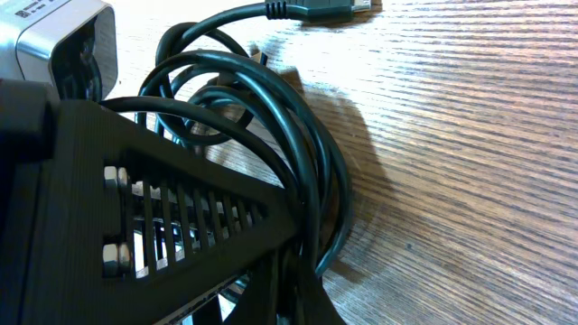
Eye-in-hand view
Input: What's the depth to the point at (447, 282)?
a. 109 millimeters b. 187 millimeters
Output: a
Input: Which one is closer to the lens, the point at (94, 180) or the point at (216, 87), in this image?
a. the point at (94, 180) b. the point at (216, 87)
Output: a
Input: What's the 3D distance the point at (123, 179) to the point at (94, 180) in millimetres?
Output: 8 millimeters
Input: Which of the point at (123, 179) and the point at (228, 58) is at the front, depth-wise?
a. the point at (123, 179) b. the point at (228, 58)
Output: a
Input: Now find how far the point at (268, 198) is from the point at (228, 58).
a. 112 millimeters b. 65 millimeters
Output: b
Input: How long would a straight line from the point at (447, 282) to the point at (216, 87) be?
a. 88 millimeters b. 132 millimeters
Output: b
